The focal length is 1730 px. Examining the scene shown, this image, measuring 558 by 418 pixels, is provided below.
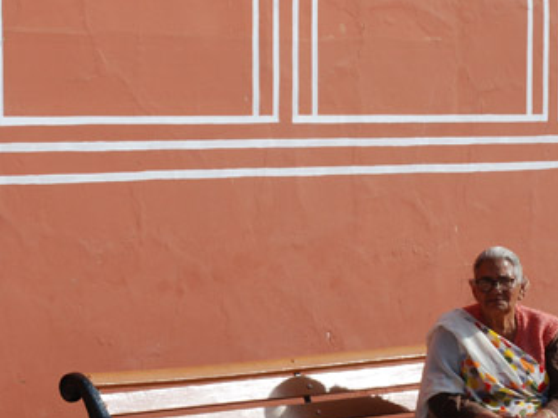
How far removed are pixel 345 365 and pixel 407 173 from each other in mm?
958

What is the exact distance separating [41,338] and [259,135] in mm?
1240

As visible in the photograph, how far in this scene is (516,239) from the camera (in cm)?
770

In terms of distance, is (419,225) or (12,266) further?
(419,225)

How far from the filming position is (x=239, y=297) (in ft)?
22.3

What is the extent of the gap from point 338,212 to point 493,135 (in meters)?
0.94

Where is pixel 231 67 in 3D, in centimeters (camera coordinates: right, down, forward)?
(-19, -55, 676)

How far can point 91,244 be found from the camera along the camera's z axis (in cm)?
639

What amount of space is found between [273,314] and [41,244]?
1104 mm

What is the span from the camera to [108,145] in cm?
642

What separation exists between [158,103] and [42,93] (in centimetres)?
50

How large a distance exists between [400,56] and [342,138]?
477mm

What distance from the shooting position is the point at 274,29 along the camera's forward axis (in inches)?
272

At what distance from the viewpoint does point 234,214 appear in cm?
678

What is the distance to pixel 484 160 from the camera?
299 inches

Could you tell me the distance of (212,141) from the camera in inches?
264

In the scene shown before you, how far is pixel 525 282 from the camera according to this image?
6593 millimetres

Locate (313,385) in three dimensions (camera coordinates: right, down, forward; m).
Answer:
(0.13, 0.69, 6.71)

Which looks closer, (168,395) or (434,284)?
(168,395)

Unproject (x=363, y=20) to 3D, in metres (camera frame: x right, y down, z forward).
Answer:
(0.35, -0.78, 7.19)

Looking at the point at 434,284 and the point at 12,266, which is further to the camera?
the point at 434,284
